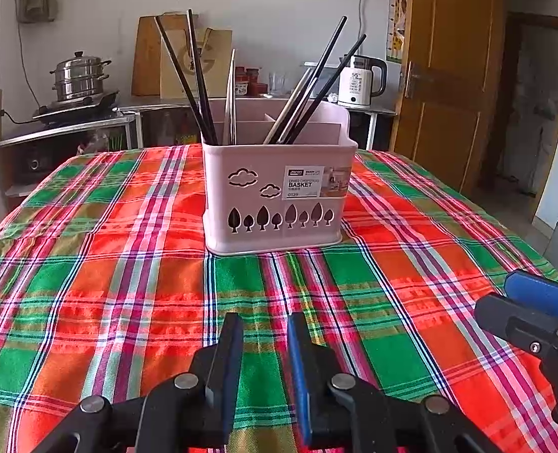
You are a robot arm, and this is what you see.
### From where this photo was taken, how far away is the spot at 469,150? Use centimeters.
158.8 cm

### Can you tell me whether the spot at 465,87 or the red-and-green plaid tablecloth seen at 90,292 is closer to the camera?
The red-and-green plaid tablecloth seen at 90,292

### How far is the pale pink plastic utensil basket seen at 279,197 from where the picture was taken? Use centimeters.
29.3 cm

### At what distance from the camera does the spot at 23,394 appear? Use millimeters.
134 mm

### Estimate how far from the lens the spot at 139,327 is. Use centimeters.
21.0 cm

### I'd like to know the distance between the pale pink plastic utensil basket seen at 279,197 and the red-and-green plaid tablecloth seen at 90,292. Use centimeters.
19.6 cm

